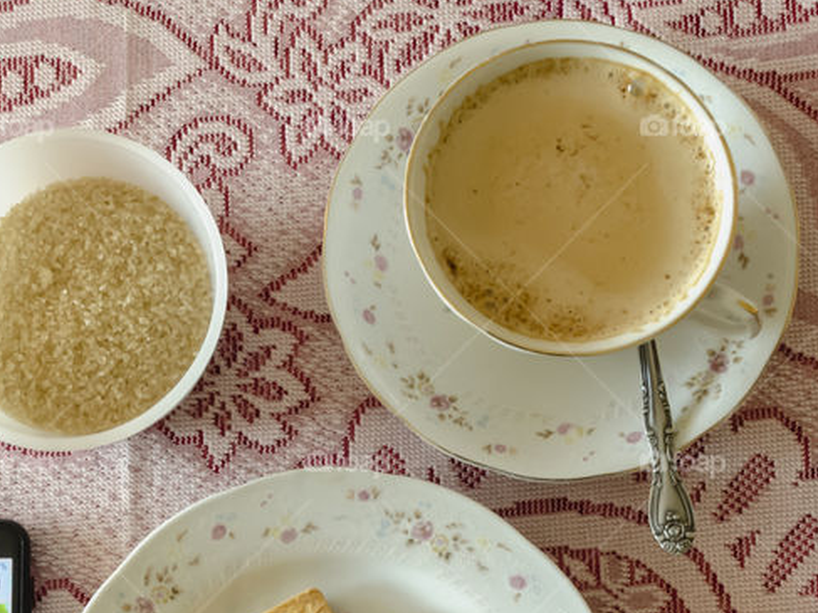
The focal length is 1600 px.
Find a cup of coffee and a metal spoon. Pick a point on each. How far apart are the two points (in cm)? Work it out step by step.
Cup of coffee: pixel (571, 200), depth ≈ 49.2 cm
Metal spoon: pixel (664, 461), depth ≈ 50.5 cm
Offset in the image plane ≈ 8.5 cm
Depth offset = 50.5 - 49.2 = 1.3 cm
Distance = sqrt(offset in the image plane^2 + depth offset^2) = sqrt(8.5^2 + 1.3^2) = 8.6 cm
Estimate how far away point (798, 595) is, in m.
0.544
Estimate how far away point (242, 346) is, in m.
0.555
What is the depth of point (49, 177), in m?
0.550
